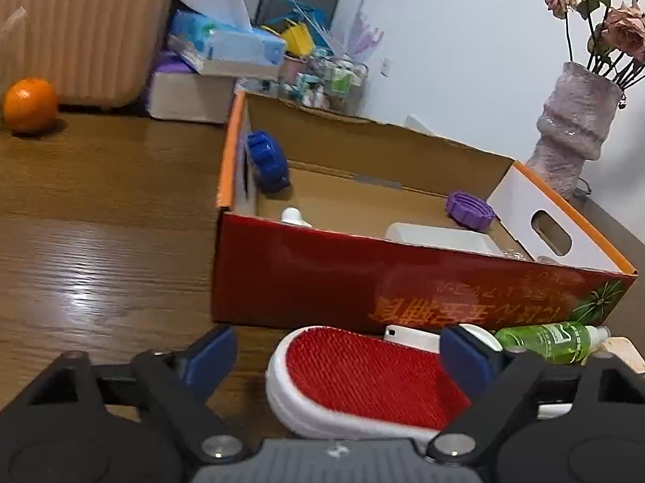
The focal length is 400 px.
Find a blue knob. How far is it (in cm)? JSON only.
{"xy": [268, 159], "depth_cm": 31.0}
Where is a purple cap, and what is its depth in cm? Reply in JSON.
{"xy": [470, 210], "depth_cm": 39.3}
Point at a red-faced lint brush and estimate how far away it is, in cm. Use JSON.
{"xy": [369, 378], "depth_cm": 16.7}
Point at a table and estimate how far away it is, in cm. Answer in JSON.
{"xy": [49, 239], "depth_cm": 20.7}
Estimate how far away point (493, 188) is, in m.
0.454
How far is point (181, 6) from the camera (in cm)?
38.7
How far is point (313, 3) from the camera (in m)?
2.572
